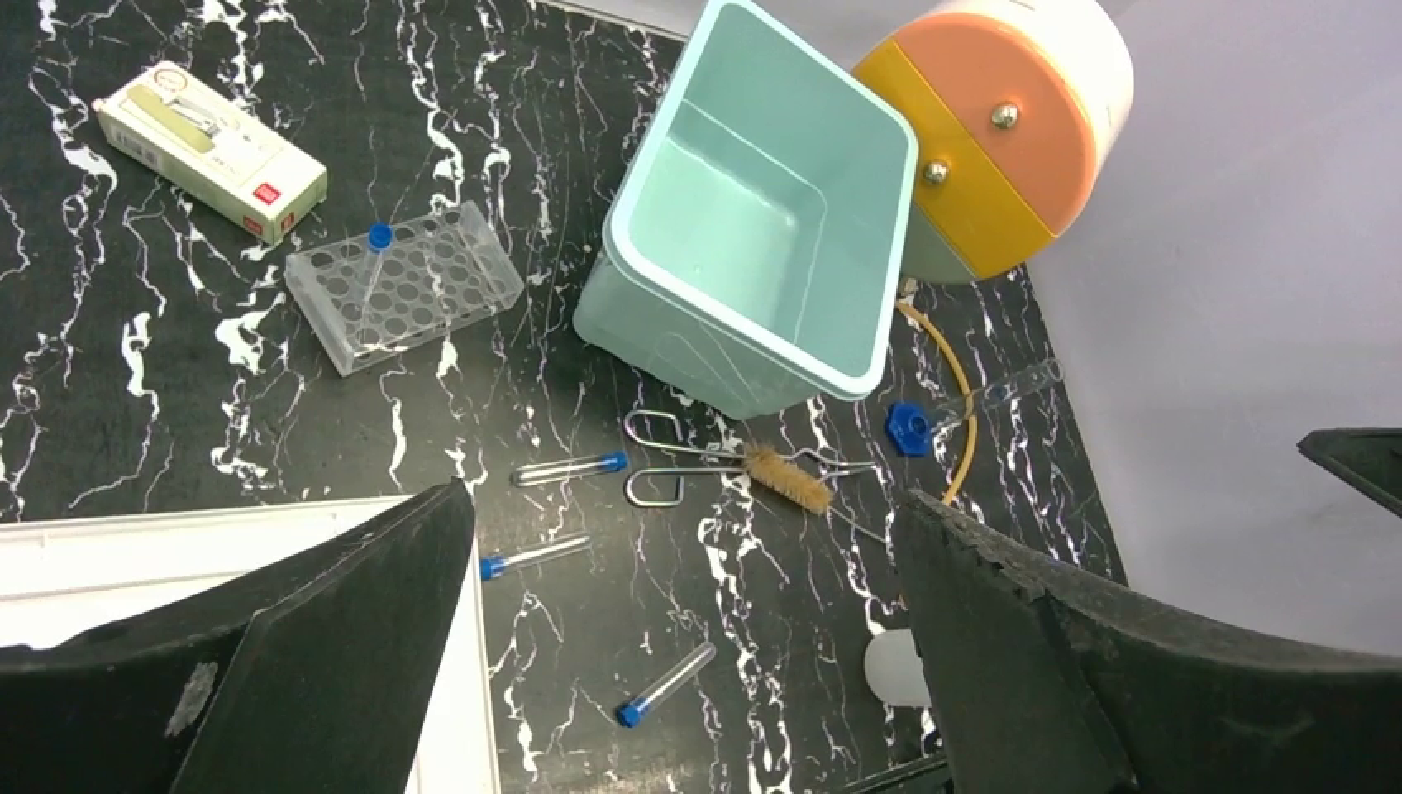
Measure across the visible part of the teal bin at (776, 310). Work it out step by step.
Real size ≈ 29.8 cm
Edges: (696, 398), (848, 75)
Apparent size = √((848 − 696)² + (398 − 75)²) = 357 px
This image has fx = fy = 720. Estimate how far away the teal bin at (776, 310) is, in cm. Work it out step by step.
Depth = focal length × real size ÷ apparent size = 720 × 29.8 ÷ 357 = 60.1 cm
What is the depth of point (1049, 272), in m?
0.889
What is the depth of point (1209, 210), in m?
0.746
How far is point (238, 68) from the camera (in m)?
0.496
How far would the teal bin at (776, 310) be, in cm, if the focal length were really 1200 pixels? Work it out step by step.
Depth = focal length × real size ÷ apparent size = 1200 × 29.8 ÷ 357 = 100.2 cm
